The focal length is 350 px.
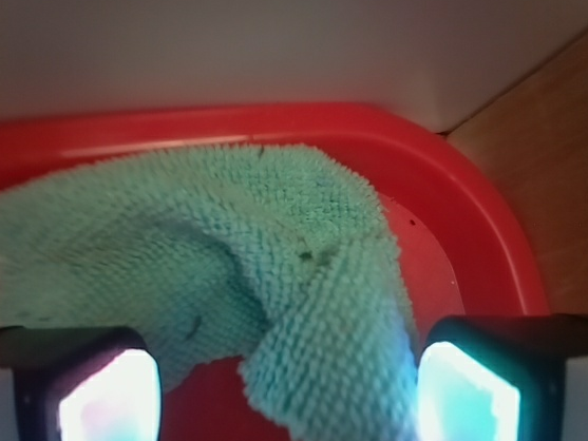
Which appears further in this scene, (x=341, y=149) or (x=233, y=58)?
(x=341, y=149)

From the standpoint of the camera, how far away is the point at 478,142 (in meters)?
0.12

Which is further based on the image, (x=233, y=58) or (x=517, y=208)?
(x=517, y=208)

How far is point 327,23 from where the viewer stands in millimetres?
75

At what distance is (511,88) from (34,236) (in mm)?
137

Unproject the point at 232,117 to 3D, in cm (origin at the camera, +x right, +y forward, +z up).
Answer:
(-1.6, 9.3, 2.8)

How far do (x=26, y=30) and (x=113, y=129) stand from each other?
2.9cm

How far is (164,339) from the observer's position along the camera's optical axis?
81mm

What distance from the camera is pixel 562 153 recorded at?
0.09m

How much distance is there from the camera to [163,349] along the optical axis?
81 millimetres

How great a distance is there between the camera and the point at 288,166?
92 mm

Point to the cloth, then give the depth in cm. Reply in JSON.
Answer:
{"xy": [222, 253], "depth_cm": 8.3}

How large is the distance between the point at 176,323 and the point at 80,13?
0.07m

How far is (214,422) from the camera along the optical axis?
0.275 ft

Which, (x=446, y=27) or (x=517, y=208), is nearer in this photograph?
(x=446, y=27)

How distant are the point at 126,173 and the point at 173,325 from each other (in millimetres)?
38

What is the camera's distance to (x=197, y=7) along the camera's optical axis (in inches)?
2.57

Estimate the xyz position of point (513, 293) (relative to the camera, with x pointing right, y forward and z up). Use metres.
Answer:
(0.064, 0.100, -0.021)
